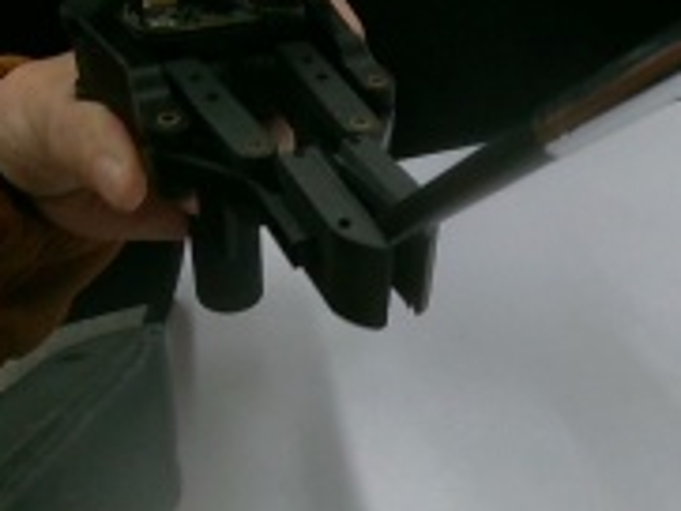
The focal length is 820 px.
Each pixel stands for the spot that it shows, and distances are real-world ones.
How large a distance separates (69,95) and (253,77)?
5.4cm

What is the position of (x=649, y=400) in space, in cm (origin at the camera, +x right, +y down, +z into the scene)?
(11.1, 5.2, 28.0)

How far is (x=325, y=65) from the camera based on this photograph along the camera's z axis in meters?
0.226

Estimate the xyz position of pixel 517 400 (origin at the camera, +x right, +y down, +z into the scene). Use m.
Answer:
(0.066, 0.054, 0.298)

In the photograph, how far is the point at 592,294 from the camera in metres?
0.345

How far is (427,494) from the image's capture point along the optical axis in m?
0.269

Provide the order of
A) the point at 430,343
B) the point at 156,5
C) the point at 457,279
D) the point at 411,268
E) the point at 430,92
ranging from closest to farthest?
the point at 411,268, the point at 156,5, the point at 430,343, the point at 457,279, the point at 430,92

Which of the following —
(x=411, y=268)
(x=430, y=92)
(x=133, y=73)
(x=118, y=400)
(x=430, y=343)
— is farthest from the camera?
(x=430, y=92)

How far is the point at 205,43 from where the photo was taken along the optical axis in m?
0.231

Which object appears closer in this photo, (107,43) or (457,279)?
(107,43)

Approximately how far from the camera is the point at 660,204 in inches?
15.64

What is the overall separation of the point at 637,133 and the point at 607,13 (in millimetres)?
381

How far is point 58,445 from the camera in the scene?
0.064 meters

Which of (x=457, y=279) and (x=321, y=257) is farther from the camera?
(x=457, y=279)

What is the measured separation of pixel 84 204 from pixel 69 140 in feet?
0.225

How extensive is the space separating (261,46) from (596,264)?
0.197 meters

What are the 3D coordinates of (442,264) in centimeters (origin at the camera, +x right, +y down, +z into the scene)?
(5.0, 0.5, 39.5)

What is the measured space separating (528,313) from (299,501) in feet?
0.420

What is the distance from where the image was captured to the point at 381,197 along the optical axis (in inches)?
6.96

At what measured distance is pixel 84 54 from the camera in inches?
9.29

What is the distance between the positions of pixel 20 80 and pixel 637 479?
0.235 m

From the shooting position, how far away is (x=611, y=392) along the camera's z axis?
11.38 inches
